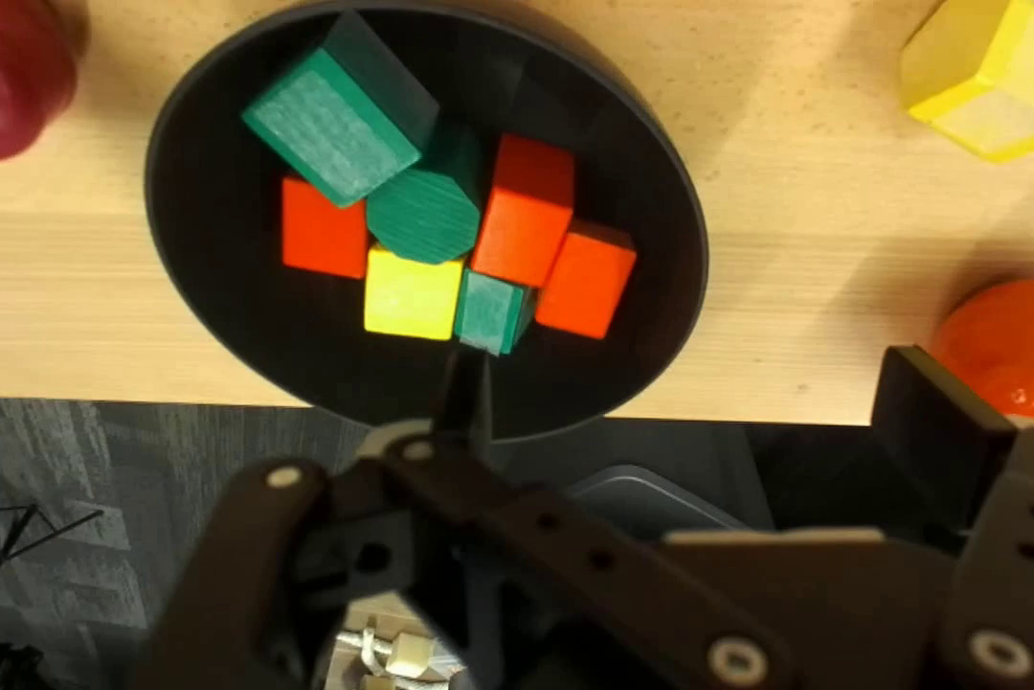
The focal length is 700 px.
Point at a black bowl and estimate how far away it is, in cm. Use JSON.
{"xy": [218, 201], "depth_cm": 22.6}
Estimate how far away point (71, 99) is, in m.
0.233
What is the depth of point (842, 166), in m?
0.261
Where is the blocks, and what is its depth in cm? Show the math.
Pixel: (414, 294)
Edges: (365, 288), (457, 302)
Span in the image = sqrt((457 - 365)**2 + (302 - 288)**2) = 93 px
Real span ~ 3.4 cm
Distance = focal length * real span / span in the image = 700 * 3.4 / 93 = 25.6 cm
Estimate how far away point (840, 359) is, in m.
0.336
